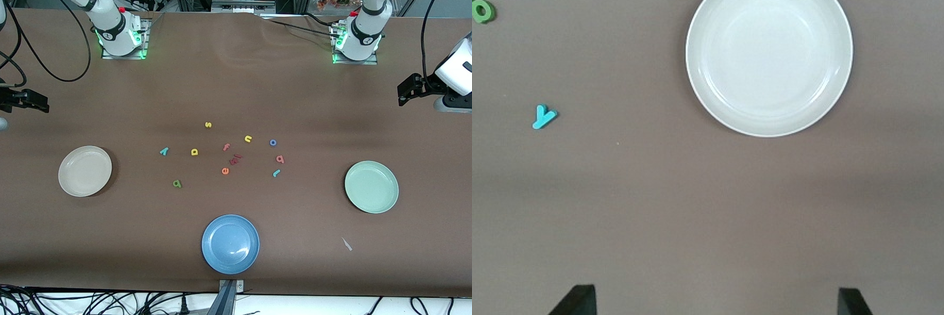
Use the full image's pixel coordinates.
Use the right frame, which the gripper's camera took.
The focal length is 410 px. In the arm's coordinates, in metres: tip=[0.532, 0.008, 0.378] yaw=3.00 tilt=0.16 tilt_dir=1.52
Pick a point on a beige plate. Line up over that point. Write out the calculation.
Beige plate: pixel (769, 50)
Going straight down, the gripper lands at: (731, 115)
Error right in the picture ≈ 0.048 m
Error up in the picture ≈ 0.077 m
Picture right, in the arm's axes = (cos(yaw), sin(yaw)) = (cos(3.00), sin(3.00)) = (-0.990, 0.141)
Picture up, in the arm's axes = (-sin(yaw), cos(yaw)) = (-0.141, -0.990)
Move = error right × picture right + error up × picture up = 0.048 × (-0.990, 0.141) + 0.077 × (-0.141, -0.990) = (-0.058, -0.069) m
Goal = tip + move = (0.532, 0.008) + (-0.058, -0.069) = (0.474, -0.061) m
Distance to move = √((-0.058)² + (-0.069)²) = 0.090 m
Lined up before moving (within 0.02 m)? 0.090 ≥ 0.02, so no
